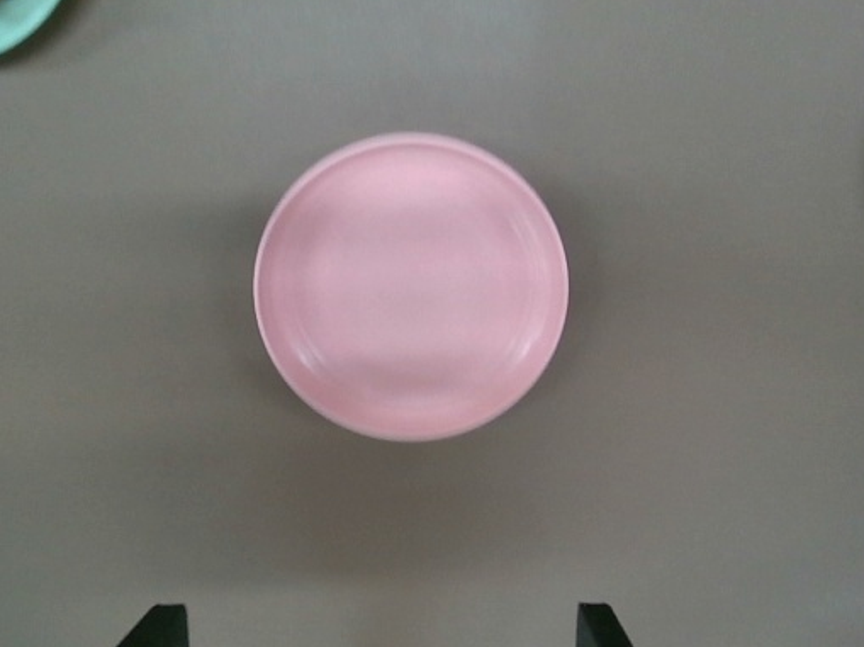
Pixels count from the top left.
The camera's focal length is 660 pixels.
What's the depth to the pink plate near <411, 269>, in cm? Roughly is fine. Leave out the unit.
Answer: 43
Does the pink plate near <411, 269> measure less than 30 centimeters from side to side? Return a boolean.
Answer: True
